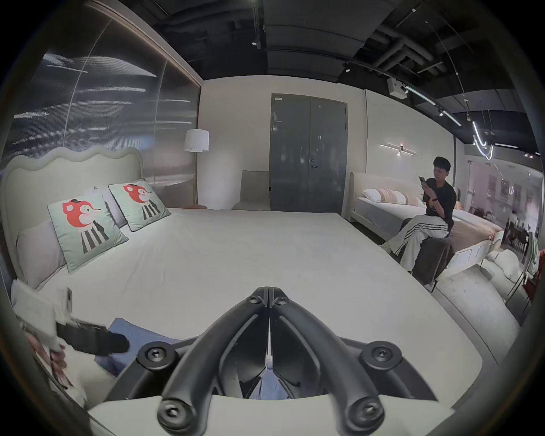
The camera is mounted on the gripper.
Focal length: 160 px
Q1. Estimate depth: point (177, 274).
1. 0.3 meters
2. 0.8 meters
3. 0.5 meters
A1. 3. 0.5 meters

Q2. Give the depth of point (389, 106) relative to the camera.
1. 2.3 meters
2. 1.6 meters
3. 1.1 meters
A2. 1. 2.3 meters

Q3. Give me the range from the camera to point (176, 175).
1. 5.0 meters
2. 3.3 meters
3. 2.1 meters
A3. 3. 2.1 meters

